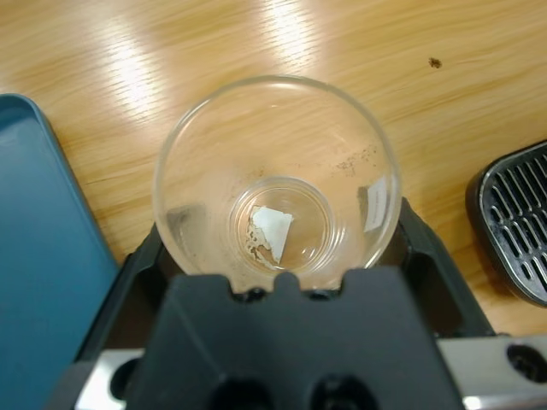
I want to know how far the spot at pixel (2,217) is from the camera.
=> 15.5 centimetres.
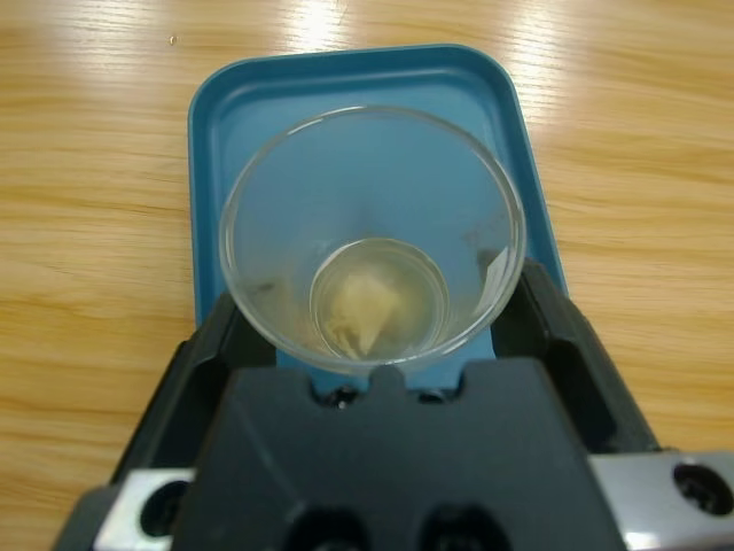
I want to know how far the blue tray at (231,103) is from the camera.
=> 18.2 centimetres.
